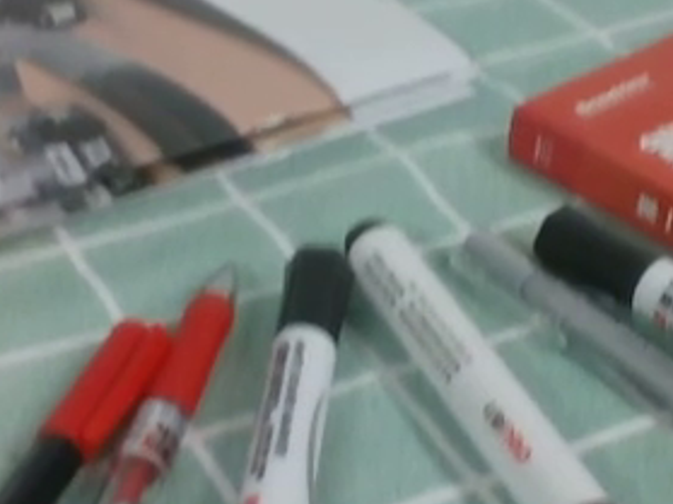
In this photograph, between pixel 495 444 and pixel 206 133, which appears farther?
pixel 206 133

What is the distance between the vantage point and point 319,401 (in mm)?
312

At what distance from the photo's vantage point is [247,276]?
1.204 feet

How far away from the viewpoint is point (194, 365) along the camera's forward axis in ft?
1.061

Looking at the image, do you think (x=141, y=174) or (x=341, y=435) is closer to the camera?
(x=341, y=435)

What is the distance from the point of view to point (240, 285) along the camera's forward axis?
1.192 feet

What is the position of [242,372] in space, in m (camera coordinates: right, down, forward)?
(-0.022, 0.028, 0.337)

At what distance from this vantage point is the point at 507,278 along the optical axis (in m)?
0.363

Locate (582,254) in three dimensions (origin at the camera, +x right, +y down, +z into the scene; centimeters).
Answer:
(6.1, 0.1, 36.3)

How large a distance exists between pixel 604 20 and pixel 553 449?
0.233 m

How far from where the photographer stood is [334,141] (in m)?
0.421

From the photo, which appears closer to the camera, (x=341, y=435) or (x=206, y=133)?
(x=341, y=435)

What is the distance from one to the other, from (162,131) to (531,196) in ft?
0.337

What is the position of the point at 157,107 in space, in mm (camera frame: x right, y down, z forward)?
(-50, -41, 414)

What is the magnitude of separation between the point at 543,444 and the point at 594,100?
0.473 feet

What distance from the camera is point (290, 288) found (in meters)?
0.342

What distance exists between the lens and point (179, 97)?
41.8 cm

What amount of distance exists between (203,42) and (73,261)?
10.8 cm

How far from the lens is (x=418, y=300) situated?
336 mm

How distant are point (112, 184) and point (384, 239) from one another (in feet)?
0.262

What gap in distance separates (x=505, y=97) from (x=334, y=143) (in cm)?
6.0
